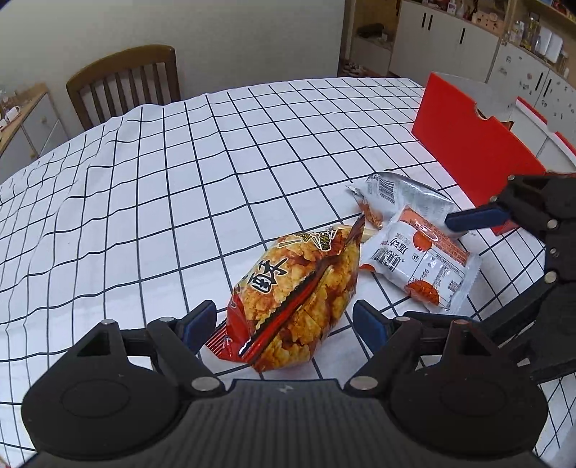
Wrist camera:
Would the spot at pixel [296, 338] be farther from the viewpoint than the spot at pixel [259, 108]?
Answer:
Nope
Tell me how far into the scene the spot at pixel [387, 148] sits, measured from the camera.
Answer:
33cm.
depth of the spot at pixel [517, 229]
Answer:
26cm or so.
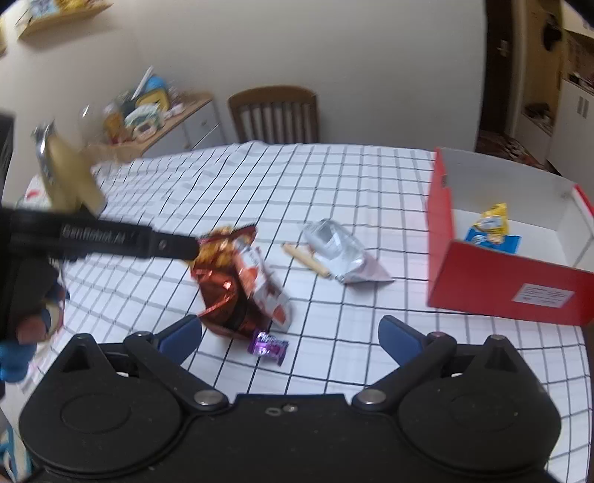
Would the spot at pixel [516, 275] be farther from the viewpoint than the spot at pixel [394, 278]?
Answer:
Nope
Tell me how far into the scene the spot at pixel [240, 91] sits, measured from the camera.
Answer:
114cm.
depth of the spot at pixel [475, 255]
Answer:
22cm or so.
